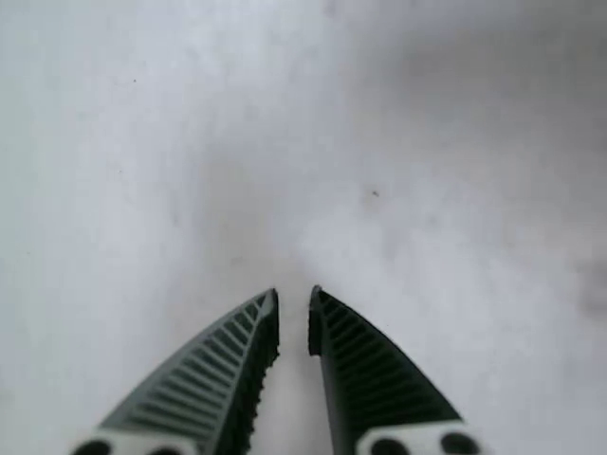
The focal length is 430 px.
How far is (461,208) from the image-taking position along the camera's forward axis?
0.12 meters

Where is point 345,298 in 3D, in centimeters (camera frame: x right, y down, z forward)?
(1.3, 2.2, 13.6)

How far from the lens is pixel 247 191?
156 millimetres

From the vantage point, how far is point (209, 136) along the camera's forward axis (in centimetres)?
16.6

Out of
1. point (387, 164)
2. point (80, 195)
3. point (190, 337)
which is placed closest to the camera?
point (387, 164)

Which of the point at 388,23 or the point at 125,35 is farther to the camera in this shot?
the point at 125,35

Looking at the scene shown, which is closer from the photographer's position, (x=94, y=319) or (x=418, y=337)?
(x=418, y=337)

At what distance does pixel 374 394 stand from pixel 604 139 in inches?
3.39

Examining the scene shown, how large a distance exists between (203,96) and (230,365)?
112mm

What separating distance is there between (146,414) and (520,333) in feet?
0.31

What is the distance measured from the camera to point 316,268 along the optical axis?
142 millimetres

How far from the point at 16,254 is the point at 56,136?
6.3cm

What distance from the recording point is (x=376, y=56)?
0.451 ft

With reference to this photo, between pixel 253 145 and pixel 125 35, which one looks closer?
pixel 253 145

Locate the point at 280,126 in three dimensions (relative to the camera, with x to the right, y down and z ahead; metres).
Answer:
(-0.008, -0.037, 0.152)

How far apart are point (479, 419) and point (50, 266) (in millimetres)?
190

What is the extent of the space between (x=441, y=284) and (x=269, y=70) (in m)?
0.10

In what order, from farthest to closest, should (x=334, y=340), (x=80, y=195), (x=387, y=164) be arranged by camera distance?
(x=80, y=195) > (x=387, y=164) > (x=334, y=340)

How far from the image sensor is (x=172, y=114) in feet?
0.57

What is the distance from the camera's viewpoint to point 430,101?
12.9cm

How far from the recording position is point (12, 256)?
0.22 m

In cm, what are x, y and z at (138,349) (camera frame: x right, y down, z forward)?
(-6.7, 4.8, 17.4)

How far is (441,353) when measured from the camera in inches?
4.81
